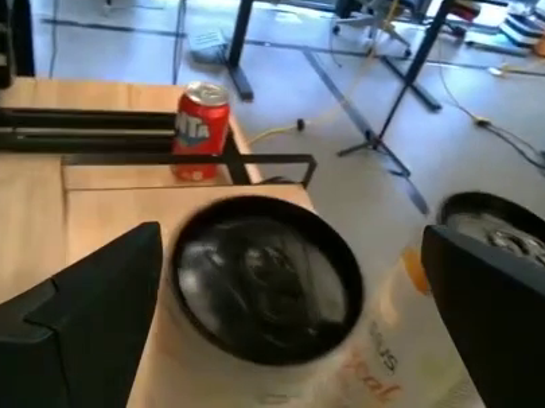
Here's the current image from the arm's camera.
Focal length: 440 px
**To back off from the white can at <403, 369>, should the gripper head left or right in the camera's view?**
left

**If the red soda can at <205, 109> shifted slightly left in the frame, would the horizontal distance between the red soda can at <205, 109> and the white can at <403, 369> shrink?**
no

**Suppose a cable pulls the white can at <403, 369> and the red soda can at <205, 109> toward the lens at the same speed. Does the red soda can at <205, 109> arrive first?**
no

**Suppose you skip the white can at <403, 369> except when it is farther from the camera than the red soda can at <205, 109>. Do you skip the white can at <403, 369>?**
yes

